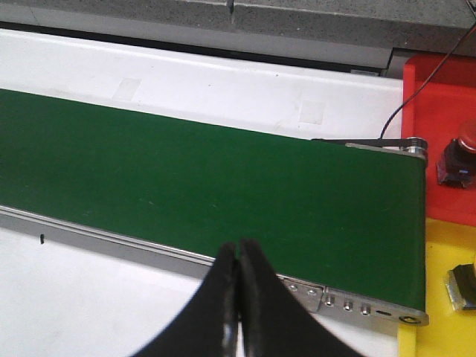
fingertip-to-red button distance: 33.3 centimetres
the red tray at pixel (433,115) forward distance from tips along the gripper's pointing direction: 37.1 centimetres
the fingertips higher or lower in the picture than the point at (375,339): higher
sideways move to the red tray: right by 24.8 centimetres
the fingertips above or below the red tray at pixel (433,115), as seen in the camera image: below
